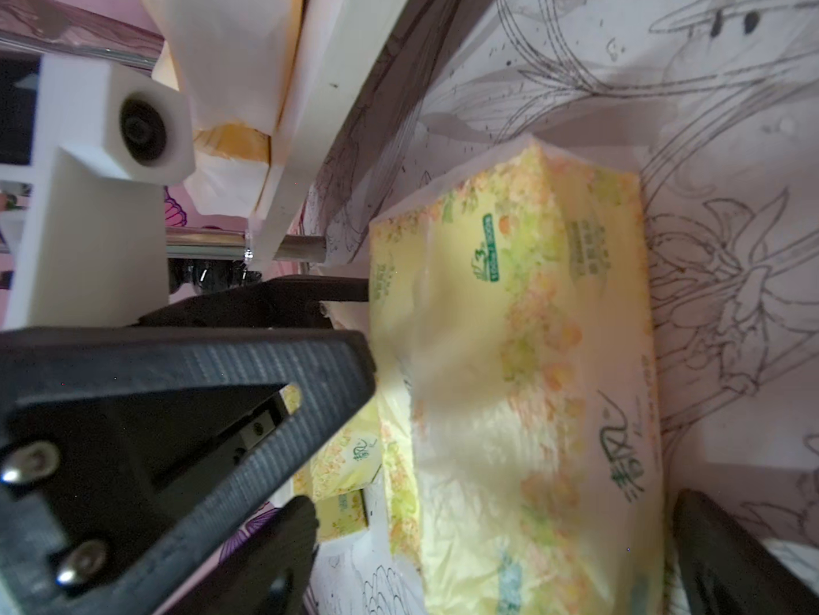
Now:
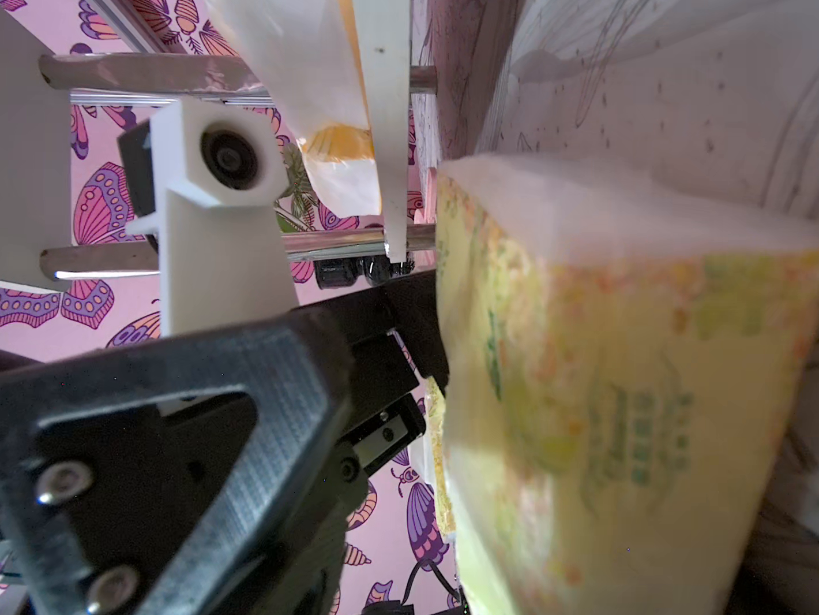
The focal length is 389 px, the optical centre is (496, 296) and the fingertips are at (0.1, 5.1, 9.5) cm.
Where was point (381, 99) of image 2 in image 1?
[317, 119]
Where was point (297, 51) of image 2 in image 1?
[231, 55]
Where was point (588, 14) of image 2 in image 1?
[497, 106]
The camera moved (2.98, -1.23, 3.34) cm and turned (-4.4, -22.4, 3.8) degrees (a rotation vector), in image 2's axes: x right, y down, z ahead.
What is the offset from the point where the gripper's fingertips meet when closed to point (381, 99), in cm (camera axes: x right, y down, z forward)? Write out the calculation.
Match in image 1: (317, 119)
Lens distortion: small
Corrected for the turn = (317, 119) rotated by (4.4, 22.4, -3.8) degrees = (466, 108)
Disparity in x = 466 - 381 = 85 px
Pixels from centre = 466 - 496 = -30 px
Depth = (focal length * move right - pixels from centre * move ahead) / disparity = (389 * 2.98 - (-30) * 3.34) / 85 = (1159.22 - (-100.2)) / 85 = 1259.42 / 85 = 14.8 cm
Right of the camera ≈ -4.4 cm
Down from the camera ≈ -7.0 cm
Offset = (right, down, depth) - fingertips = (-4.4, -7.0, 14.8) - (0.1, 5.1, 9.5) = (-4.5, -12.1, 5.3) cm
Is that point where the fingertips would close? no
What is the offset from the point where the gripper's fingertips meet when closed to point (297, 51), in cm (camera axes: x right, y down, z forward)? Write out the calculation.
Match in image 1: (231, 55)
Lens distortion: small
Corrected for the turn = (231, 55) rotated by (4.4, 22.4, -3.8) degrees = (394, 68)
Disparity in x = 394 - 297 = 97 px
Pixels from centre = 394 - 496 = -102 px
Depth = (focal length * move right - pixels from centre * move ahead) / disparity = (389 * 2.98 - (-102) * 3.34) / 97 = (1159.22 - (-340.68)) / 97 = 1499.9 / 97 = 15.5 cm
Right of the camera ≈ -7.9 cm
Down from the camera ≈ -9.1 cm
Offset = (right, down, depth) - fingertips = (-7.9, -9.1, 15.5) - (0.1, 5.1, 9.5) = (-8.0, -14.2, 6.0) cm
Is that point where the fingertips would close? no
